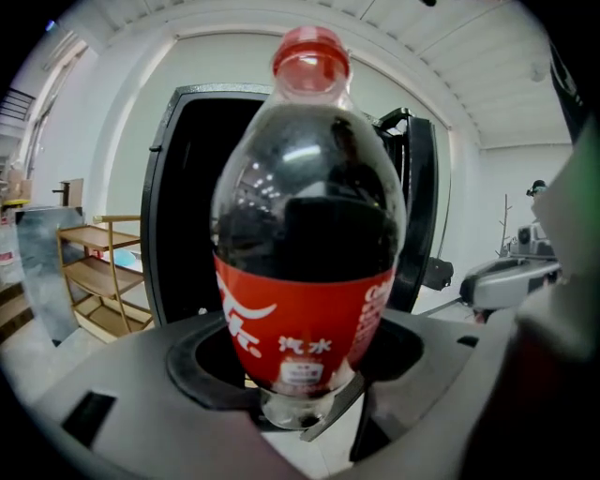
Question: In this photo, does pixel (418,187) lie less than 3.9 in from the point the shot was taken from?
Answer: no

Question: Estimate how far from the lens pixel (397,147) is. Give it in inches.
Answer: Depth: 6.9 in.

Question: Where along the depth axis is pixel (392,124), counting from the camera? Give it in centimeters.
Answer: Roughly 17.3 cm.

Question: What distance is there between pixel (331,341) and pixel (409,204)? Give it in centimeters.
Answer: About 20.3 cm apart.

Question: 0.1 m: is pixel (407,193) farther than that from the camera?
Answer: yes

